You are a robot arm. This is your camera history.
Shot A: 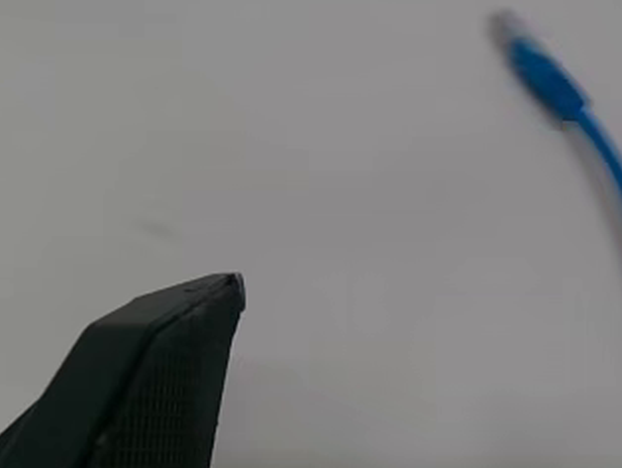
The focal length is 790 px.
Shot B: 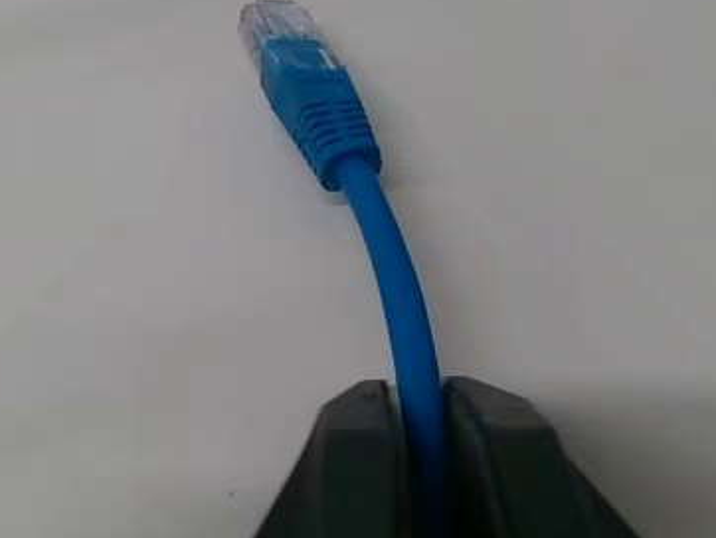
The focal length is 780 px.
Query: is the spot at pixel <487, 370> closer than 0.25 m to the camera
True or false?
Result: True
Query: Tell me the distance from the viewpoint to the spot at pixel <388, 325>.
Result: Approx. 0.095 m
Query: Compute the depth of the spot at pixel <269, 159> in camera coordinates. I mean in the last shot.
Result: Approx. 0.126 m
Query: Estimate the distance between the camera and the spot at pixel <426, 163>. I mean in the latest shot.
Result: Approx. 0.123 m
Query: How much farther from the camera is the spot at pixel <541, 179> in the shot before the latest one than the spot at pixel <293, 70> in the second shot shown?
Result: 0.105 m
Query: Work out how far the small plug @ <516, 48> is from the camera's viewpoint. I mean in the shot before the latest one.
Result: Approx. 0.249 m
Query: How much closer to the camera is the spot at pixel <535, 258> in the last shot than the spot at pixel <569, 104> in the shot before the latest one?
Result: 0.117 m
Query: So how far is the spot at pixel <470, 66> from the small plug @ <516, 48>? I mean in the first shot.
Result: Approx. 0.022 m
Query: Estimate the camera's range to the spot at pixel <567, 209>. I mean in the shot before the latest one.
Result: Approx. 0.217 m
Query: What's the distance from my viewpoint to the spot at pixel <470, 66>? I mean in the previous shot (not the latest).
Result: Approx. 0.239 m
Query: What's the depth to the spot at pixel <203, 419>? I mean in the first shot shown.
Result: Approx. 0.090 m
